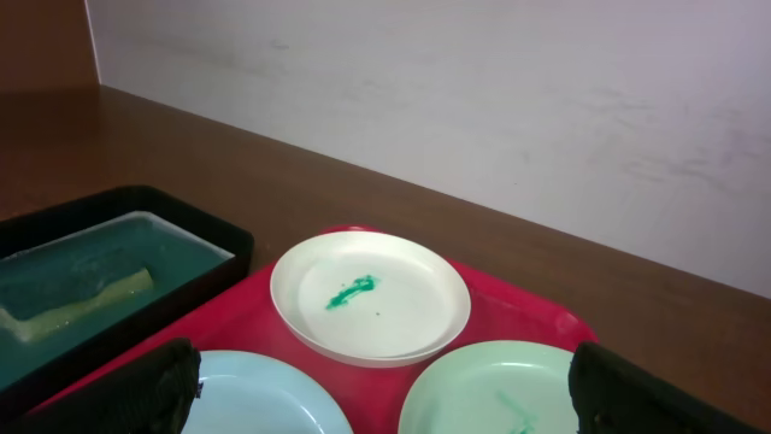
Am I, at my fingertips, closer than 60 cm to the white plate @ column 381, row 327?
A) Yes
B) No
A) Yes
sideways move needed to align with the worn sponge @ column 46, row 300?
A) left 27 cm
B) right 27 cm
A) left 27 cm
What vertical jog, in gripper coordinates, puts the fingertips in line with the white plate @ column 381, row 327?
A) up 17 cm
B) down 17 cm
B) down 17 cm
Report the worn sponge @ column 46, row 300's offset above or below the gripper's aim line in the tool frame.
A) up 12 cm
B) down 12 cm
B) down 12 cm
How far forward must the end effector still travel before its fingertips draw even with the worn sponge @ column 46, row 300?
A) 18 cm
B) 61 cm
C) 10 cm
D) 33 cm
A) 18 cm
